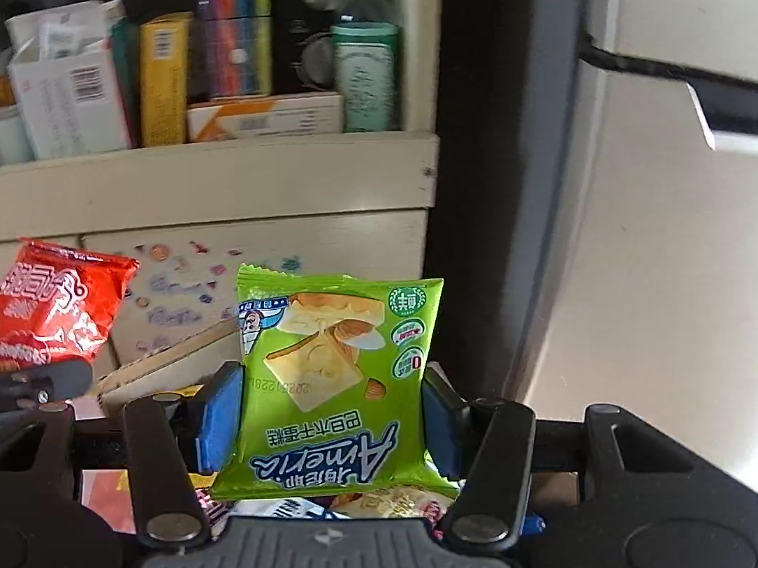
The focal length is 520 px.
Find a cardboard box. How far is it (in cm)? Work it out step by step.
Position in the image: (290, 114)
Opposite edges: (187, 121), (342, 111)
Apparent size = √((342 − 187)² + (121 − 111)²) = 155 px
True size ≈ 11.4 cm
Depth = focal length × true size ÷ apparent size = 520 × 11.4 ÷ 155 = 38.2 cm
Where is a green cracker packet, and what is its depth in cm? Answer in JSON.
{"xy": [333, 350], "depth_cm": 14.1}
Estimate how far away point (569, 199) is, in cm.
30.4
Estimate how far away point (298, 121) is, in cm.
37.5
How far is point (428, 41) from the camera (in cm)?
33.5
